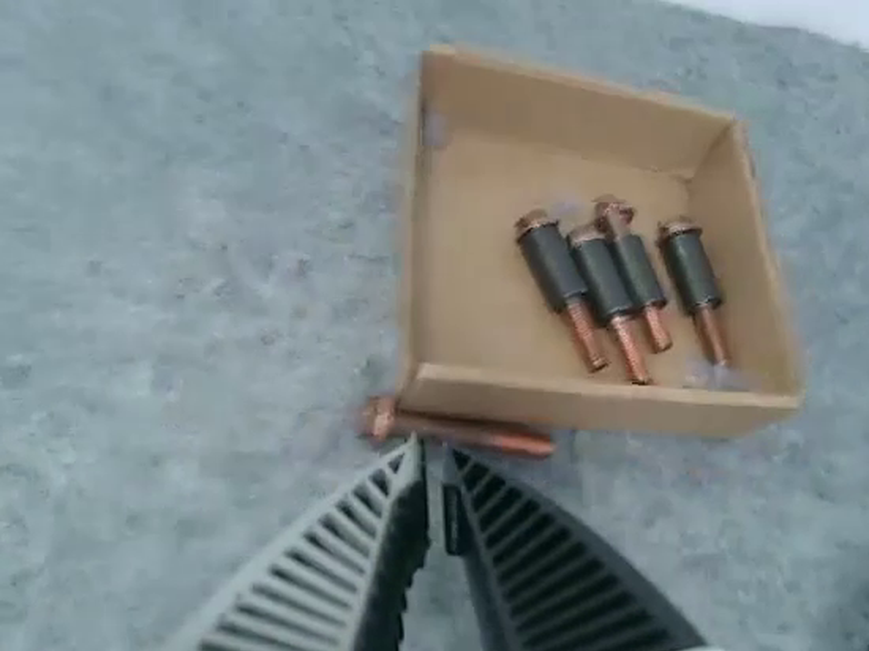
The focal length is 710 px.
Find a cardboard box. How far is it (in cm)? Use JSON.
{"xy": [588, 405], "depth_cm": 26.3}
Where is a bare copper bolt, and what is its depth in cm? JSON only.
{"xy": [460, 432], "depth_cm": 26.4}
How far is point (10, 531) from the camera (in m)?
0.216
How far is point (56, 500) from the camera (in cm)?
22.4
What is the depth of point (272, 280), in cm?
28.4
